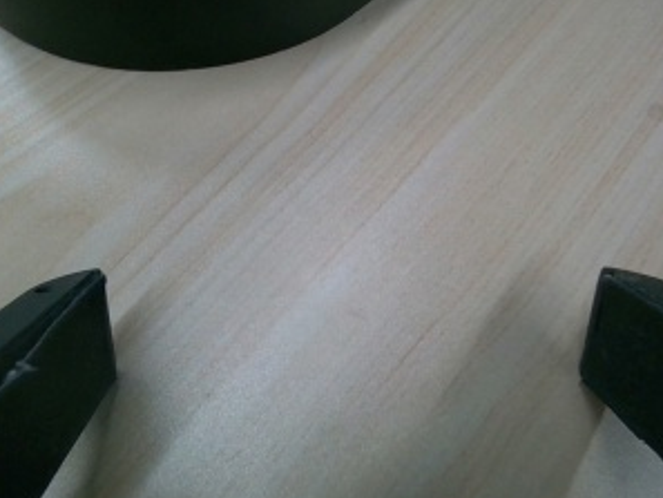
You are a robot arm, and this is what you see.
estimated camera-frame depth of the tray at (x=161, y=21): 12.3 centimeters
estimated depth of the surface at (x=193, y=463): 9.1 centimeters
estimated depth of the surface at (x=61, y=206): 11.5 centimeters
